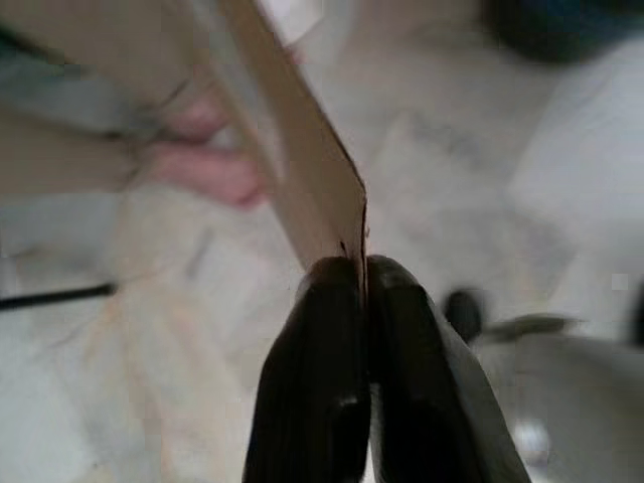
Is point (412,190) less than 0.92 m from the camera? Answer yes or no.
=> yes
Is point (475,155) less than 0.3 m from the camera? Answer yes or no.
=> no
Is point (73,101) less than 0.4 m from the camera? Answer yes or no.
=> no
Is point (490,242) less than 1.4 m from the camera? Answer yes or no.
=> yes
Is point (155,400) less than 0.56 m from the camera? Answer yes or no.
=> no
